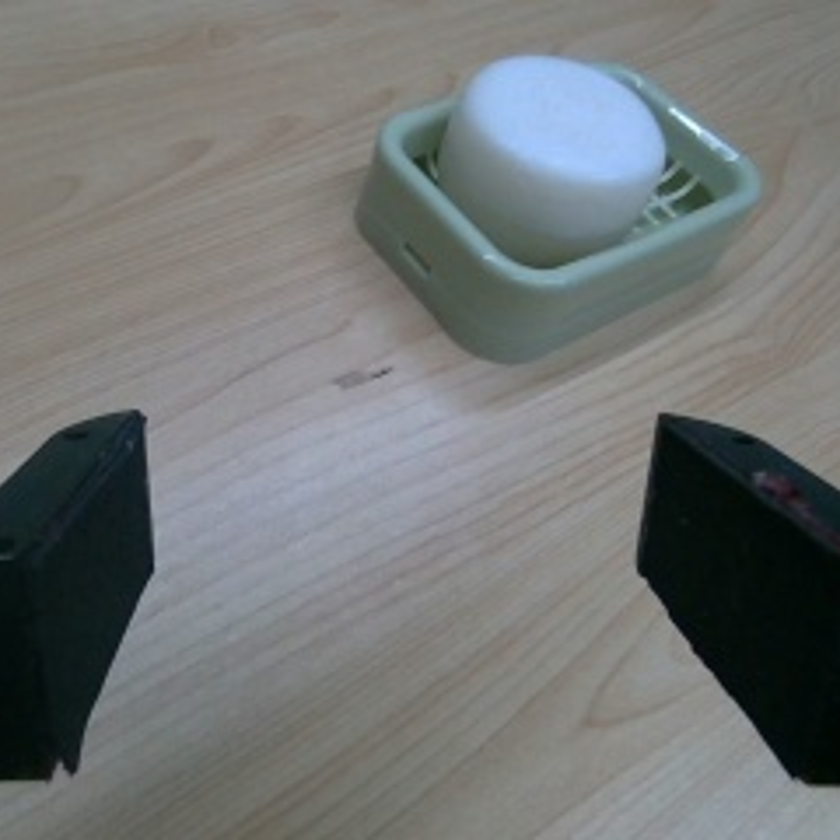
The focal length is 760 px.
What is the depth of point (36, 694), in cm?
6.8
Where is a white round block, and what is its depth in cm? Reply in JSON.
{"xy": [547, 155], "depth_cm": 21.2}
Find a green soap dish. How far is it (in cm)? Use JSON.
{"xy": [491, 299], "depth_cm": 21.9}
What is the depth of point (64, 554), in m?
0.071
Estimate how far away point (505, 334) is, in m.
0.225
